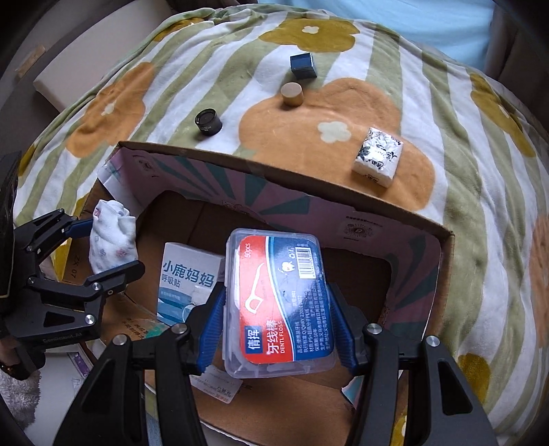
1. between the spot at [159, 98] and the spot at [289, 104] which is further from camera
the spot at [159, 98]
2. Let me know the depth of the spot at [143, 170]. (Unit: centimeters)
approximately 18.8 centimeters
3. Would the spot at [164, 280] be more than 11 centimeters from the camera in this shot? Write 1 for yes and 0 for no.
1
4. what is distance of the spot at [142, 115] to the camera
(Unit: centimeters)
approximately 31.9 centimeters
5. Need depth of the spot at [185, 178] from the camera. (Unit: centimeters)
approximately 18.4 centimeters
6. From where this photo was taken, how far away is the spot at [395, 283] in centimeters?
approximately 18.2 centimeters
